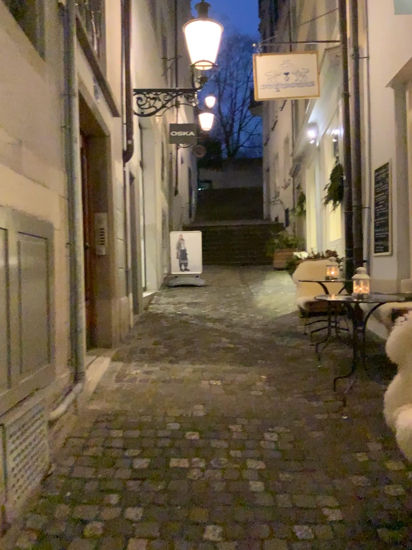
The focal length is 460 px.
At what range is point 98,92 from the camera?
3855 millimetres

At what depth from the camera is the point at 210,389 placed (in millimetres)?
3453

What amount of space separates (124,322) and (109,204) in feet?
4.25

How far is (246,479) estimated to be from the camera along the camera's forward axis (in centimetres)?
225

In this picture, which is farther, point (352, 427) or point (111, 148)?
point (111, 148)

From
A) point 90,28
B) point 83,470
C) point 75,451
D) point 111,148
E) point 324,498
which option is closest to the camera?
point 324,498

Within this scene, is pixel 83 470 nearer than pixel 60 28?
Yes

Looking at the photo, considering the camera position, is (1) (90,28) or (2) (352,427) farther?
(1) (90,28)

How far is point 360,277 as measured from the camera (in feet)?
10.9

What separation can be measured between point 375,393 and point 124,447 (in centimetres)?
187

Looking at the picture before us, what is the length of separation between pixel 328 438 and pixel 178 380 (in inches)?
52.3

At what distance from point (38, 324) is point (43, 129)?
1.01m

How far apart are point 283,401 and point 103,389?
132cm

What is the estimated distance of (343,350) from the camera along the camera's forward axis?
4336 millimetres

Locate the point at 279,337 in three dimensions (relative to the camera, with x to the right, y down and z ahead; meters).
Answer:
(0.80, 0.74, 4.96)

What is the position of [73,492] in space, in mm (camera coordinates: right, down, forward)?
(-608, 1025, 2098)

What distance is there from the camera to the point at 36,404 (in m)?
2.13

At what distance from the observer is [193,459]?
2410mm

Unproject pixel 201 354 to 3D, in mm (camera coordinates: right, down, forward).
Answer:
(-33, 817, 4363)

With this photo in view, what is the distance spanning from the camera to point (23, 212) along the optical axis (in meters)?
2.06

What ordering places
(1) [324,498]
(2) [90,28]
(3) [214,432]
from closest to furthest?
(1) [324,498], (3) [214,432], (2) [90,28]

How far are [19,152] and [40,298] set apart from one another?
2.35 ft

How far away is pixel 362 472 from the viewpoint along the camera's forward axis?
7.63 ft
